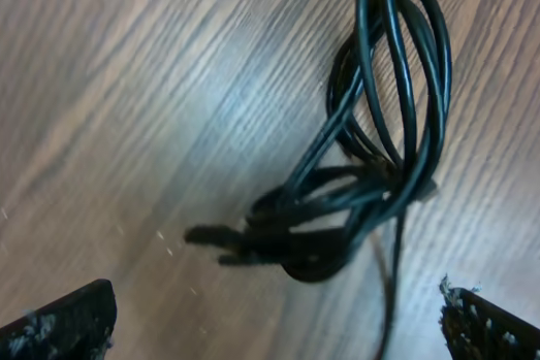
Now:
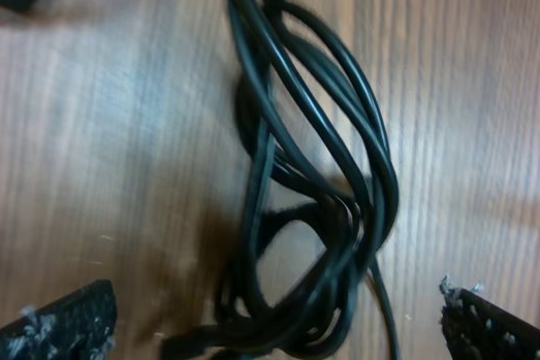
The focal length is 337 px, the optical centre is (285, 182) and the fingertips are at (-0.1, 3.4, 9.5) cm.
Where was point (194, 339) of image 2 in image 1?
[221, 233]
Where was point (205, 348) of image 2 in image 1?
[227, 242]
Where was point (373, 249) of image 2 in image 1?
[398, 201]
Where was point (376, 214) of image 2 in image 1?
[416, 161]
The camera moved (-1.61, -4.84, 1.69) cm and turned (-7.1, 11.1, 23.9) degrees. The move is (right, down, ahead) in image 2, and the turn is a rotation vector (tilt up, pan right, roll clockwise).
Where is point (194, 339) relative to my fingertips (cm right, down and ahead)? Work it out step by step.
Same point in image 1: (221, 233)
Lens distortion: small
With the camera's turn undone = (221, 233) rotated by (7.1, -11.1, -23.9) degrees = (172, 229)
Shift in y = 229 - 339 = -110 px
Pixels from centre = 229 - 182 = 47 px
Depth = (focal length · move down - pixels from centre · move ahead) / shift = (337 · (-4.84) - 47 · 1.69) / (-110) = (-1631.08 - 79.43) / (-110) = -1710.51 / (-110) = 15.6 cm
Right of the camera = (x - centre x) · depth / focal length = (194 - 285) · 15.6 / 337 = -4.2 cm
Down from the camera = (y - centre y) · depth / focal length = (339 - 182) · 15.6 / 337 = 7.3 cm
From the fingertips = (right, down, depth) - fingertips = (-4.2, 7.3, 15.6) - (-0.1, 3.4, 9.5) = (-4.1, 3.9, 6.1) cm
Between the fingers? no
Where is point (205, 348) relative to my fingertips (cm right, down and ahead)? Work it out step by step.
Same point in image 1: (227, 242)
Lens distortion: small
With the camera's turn undone = (227, 242) rotated by (7.1, -11.1, -23.9) degrees = (182, 235)
Shift in y = 235 - 348 = -113 px
Pixels from centre = 235 - 182 = 53 px
Depth = (focal length · move down - pixels from centre · move ahead) / shift = (337 · (-4.84) - 53 · 1.69) / (-113) = (-1631.08 - 89.57) / (-113) = -1720.65 / (-113) = 15.2 cm
Right of the camera = (x - centre x) · depth / focal length = (205 - 285) · 15.2 / 337 = -3.6 cm
Down from the camera = (y - centre y) · depth / focal length = (348 - 182) · 15.2 / 337 = 7.5 cm
From the fingertips = (right, down, depth) - fingertips = (-3.6, 7.5, 15.2) - (-0.1, 3.4, 9.5) = (-3.5, 4.1, 5.7) cm
Between the fingers? no
